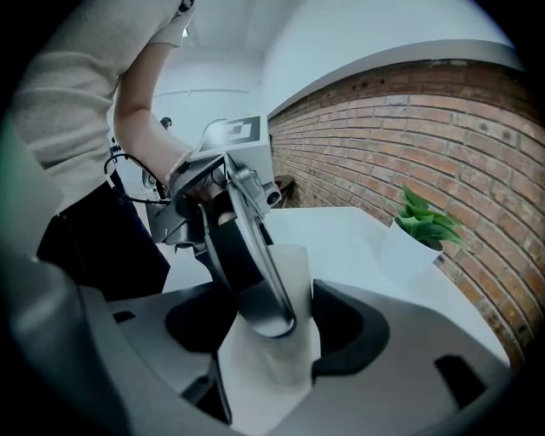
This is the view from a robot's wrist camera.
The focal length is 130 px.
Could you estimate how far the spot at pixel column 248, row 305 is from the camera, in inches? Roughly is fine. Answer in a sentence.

Looking through the camera, the spot at pixel column 248, row 305 is about 3in away.

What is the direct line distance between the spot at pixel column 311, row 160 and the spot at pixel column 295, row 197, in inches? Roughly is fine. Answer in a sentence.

Measured in 3D, the distance from the spot at pixel column 311, row 160 to the spot at pixel column 295, row 197 is 17in.

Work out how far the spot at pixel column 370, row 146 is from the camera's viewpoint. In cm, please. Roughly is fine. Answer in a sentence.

The distance between the lens and the spot at pixel column 370, row 146 is 50cm.

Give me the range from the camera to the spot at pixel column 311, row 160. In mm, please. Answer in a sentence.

The z-distance from the camera to the spot at pixel column 311, row 160 is 1006mm.

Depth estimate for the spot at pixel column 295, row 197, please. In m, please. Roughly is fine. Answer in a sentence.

Seen from the camera, the spot at pixel column 295, row 197 lies at a depth of 1.34m.

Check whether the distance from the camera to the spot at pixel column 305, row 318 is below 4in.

yes

